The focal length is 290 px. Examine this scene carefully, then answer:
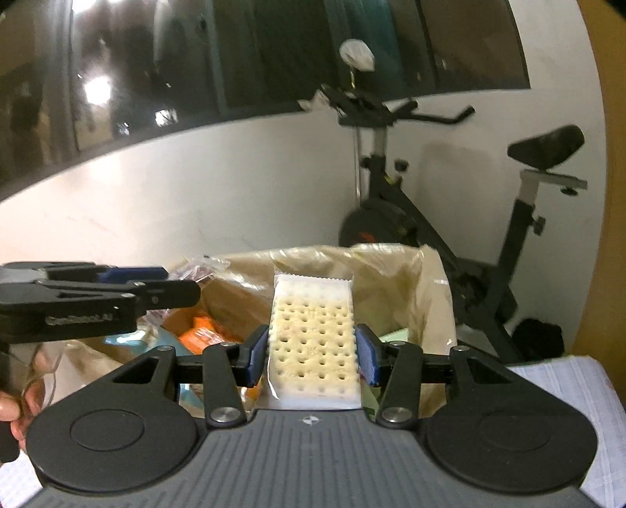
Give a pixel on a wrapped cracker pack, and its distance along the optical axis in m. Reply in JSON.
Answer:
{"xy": [313, 344], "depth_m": 0.126}

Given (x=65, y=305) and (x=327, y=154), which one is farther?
(x=327, y=154)

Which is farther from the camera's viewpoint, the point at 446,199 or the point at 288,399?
the point at 446,199

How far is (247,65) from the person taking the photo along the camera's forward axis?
1133mm

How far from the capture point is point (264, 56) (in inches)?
45.85

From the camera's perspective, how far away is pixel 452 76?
959 mm

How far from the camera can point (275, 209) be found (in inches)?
49.35

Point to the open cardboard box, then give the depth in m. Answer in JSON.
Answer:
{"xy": [438, 297], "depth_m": 0.182}

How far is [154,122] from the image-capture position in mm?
1001

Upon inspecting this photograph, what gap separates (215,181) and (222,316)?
87.7cm

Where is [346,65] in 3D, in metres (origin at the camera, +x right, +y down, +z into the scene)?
(0.184, -1.067, 1.315)

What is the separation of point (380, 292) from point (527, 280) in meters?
1.00

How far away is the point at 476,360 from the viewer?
78 mm

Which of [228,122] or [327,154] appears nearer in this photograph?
[228,122]

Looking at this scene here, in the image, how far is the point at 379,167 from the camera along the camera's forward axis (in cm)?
103.0

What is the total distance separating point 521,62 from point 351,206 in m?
1.07

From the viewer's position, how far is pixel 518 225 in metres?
0.66

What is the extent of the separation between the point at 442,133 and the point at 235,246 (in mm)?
967

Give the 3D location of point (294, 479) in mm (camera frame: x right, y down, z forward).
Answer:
(-3, 37, 40)
